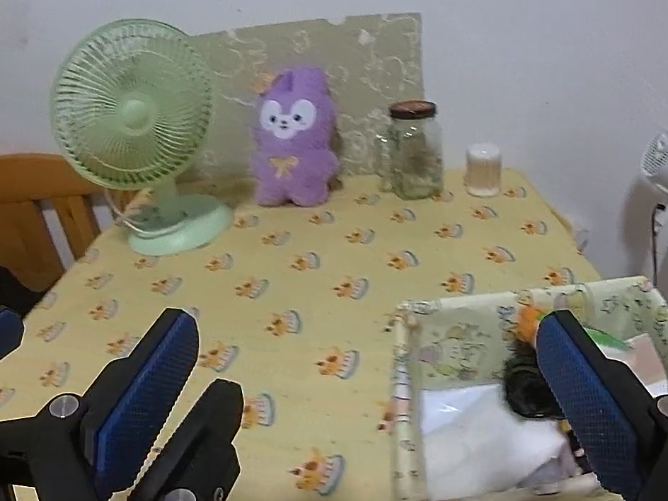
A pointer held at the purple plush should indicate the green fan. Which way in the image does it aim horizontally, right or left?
Left
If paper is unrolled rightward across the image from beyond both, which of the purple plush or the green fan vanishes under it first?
The green fan
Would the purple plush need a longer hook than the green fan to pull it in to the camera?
Yes
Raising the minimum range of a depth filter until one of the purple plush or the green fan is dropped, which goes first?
The green fan
